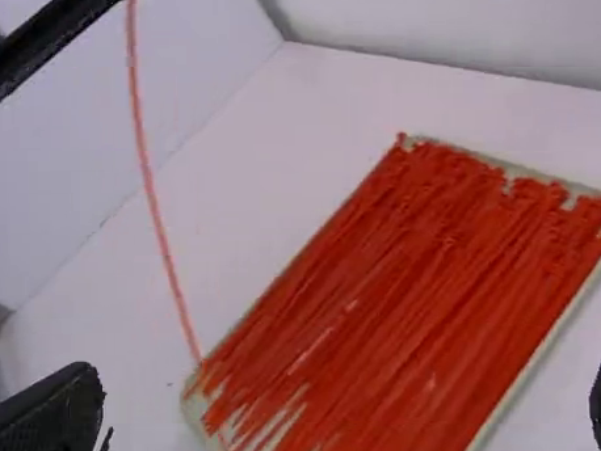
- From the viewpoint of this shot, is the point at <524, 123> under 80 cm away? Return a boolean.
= true
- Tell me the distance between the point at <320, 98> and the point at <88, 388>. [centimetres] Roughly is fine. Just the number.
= 68
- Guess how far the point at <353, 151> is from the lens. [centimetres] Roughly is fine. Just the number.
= 62
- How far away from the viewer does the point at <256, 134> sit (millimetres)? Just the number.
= 765
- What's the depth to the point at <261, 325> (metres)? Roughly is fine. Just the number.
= 0.52
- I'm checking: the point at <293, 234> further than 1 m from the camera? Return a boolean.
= false
